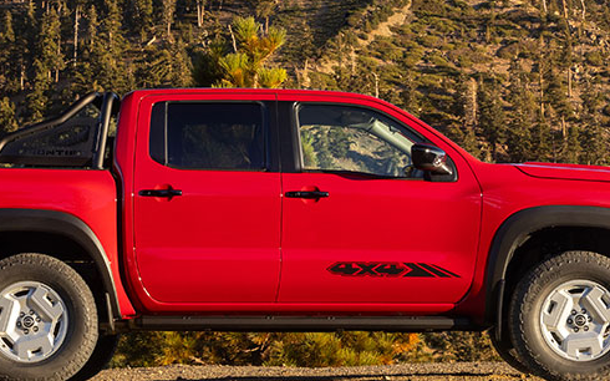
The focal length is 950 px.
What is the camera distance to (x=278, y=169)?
6.44 m

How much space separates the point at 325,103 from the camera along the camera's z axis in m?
6.70

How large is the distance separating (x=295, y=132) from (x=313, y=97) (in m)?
0.32

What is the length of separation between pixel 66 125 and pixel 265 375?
3.27 meters

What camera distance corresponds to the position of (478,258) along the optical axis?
643 centimetres

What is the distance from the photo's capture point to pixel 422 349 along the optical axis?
16457 mm

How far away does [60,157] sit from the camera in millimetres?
7058

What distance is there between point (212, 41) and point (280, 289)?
8267mm

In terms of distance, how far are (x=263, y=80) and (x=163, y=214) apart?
7.44 m

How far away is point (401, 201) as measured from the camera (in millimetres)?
6359

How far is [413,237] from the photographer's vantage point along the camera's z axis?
636 centimetres

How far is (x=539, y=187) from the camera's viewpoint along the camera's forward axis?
256 inches

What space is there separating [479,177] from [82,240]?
2.69 m

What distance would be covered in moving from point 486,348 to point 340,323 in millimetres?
29991

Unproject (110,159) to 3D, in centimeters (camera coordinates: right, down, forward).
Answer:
(-138, -22, 672)

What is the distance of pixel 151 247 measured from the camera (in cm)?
632

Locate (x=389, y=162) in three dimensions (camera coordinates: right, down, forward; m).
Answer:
(0.58, -0.19, 6.59)

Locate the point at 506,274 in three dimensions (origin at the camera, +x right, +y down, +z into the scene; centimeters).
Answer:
(139, 58, 665)
